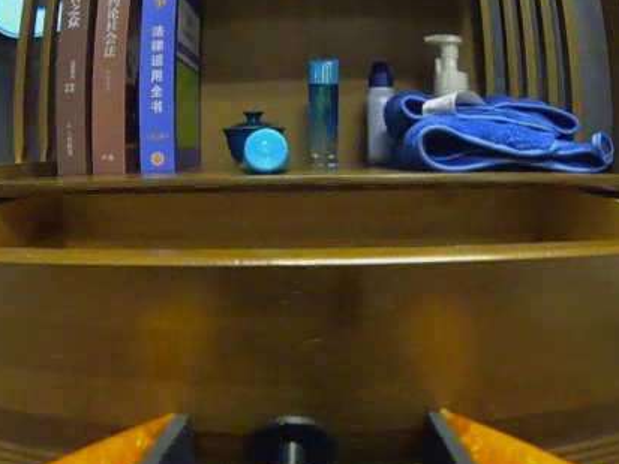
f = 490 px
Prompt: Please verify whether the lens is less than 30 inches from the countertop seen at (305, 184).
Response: Yes

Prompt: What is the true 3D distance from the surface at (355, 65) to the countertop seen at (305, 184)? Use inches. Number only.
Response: 14.8

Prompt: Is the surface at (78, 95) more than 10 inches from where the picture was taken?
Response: Yes

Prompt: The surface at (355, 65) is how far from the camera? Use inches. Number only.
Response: 24.3

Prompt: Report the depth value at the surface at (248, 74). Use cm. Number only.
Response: 61.4

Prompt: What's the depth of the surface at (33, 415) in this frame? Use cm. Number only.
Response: 13.3

